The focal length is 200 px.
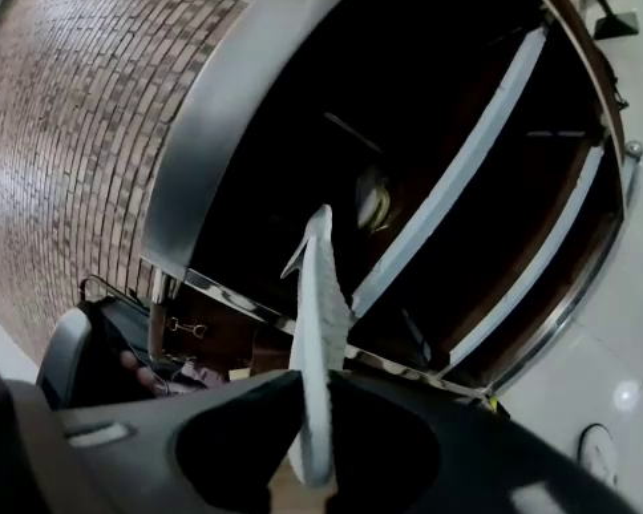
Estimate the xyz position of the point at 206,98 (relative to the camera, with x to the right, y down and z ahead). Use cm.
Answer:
(-11.5, -16.5, 16.1)

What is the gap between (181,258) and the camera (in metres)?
0.221

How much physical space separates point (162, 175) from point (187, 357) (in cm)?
33.4

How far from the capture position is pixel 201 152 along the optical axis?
0.181 meters

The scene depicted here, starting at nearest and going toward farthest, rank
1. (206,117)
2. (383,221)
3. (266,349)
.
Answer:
(206,117) < (266,349) < (383,221)

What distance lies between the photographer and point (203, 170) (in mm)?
188

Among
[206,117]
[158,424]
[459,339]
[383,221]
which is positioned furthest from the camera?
[459,339]

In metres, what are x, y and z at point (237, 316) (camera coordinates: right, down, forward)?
(-0.137, 0.096, 0.301)

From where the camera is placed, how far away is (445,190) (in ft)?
0.796

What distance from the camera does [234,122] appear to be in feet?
0.572

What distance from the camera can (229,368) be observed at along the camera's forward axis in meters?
0.351

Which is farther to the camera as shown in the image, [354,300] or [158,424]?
[354,300]

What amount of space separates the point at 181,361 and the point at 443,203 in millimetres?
534

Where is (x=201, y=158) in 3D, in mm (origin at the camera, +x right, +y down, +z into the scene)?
(-125, -106, 183)

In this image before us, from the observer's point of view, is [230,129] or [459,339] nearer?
[230,129]

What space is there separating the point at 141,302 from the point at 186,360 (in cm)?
40.2

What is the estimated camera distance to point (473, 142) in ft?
0.726

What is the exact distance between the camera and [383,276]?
284 mm

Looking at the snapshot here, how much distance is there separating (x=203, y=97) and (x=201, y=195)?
10.5 cm

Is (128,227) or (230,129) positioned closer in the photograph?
(230,129)

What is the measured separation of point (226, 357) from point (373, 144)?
2.246ft

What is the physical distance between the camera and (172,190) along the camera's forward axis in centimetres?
19.1

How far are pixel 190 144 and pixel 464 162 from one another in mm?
332
